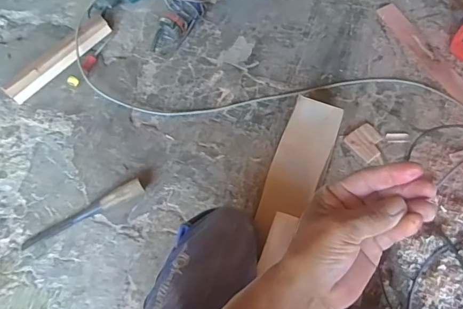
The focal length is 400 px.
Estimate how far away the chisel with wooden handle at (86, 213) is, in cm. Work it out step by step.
Edge pixels: (21, 244), (141, 184)
True size ≈ 29.6 cm
Size in the image = sqrt((141 - 21)^2 + (244 - 184)^2) = 134 px
Distance from the camera = focal length * true size / size in the image = 400 * 29.6 / 134 = 88.4 cm
